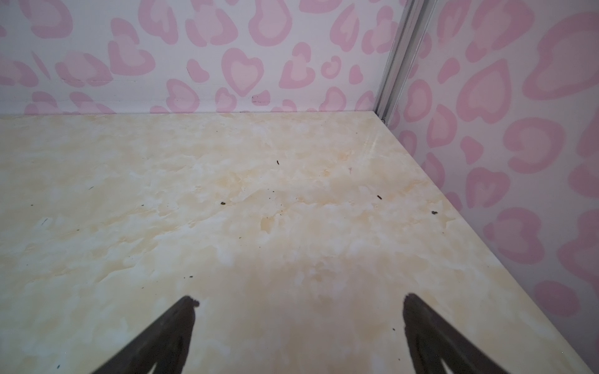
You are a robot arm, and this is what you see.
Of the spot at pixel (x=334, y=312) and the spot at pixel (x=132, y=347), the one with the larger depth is the spot at pixel (x=334, y=312).
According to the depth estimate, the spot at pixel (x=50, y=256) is 18.9 centimeters from the camera.
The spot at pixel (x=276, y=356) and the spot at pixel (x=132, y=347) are 11.8 centimeters apart.
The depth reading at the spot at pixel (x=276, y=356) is 15.4 centimeters.
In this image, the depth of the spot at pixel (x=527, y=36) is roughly 23.8 centimeters.
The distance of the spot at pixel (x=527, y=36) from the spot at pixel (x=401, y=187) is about 20.7 centimeters.
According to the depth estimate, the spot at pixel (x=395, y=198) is 27.3 centimeters from the camera.
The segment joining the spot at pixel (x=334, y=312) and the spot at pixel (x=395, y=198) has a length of 16.0 centimeters.
